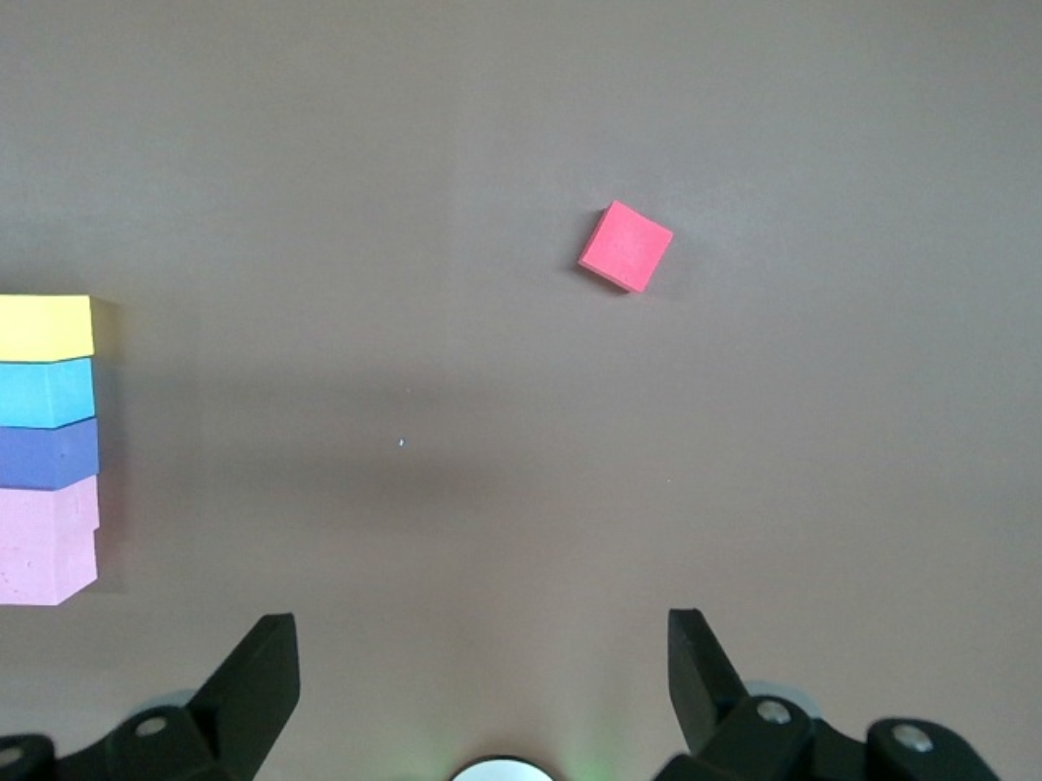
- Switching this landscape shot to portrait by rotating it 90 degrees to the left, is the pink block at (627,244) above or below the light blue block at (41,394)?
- Above
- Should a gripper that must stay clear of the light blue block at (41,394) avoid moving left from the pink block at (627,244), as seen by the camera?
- Yes
